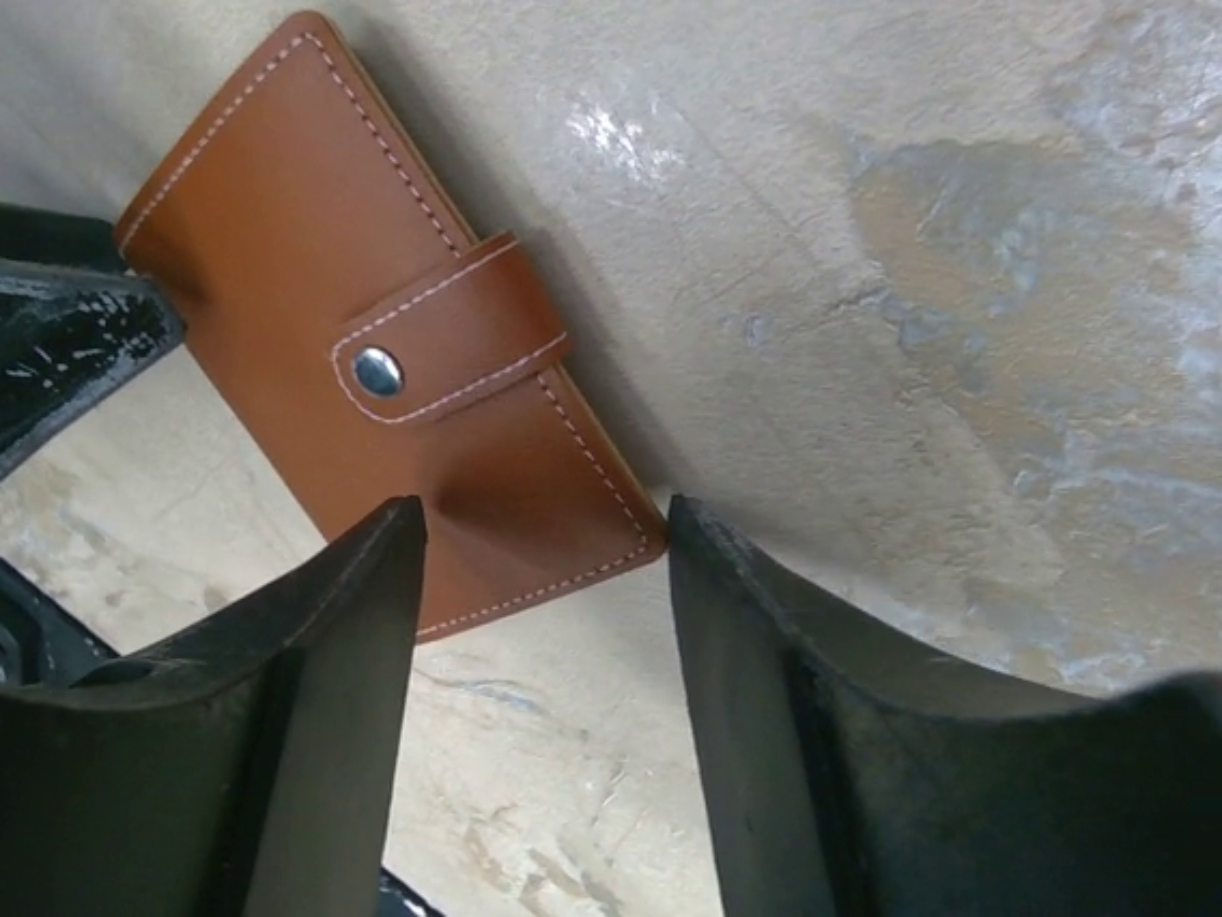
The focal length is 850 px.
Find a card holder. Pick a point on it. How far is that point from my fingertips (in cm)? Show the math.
Where the fingertips would meet: at (542, 515), depth ≈ 14.9 cm
Card holder: at (384, 347), depth ≈ 14.1 cm
Ahead = object depth - fingertip depth = 14.1 - 14.9 = -0.8 cm
Right of the fingertips ≈ -2.6 cm
Down from the fingertips ≈ -2.9 cm
Straight-line distance = sqrt(ahead^2 + right^2 + down^2) = sqrt((-0.8)^2 + (-2.6)^2 + (-2.9)^2) = 4.0 cm
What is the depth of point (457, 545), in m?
0.16
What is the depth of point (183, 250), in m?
0.16
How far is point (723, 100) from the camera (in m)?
0.12
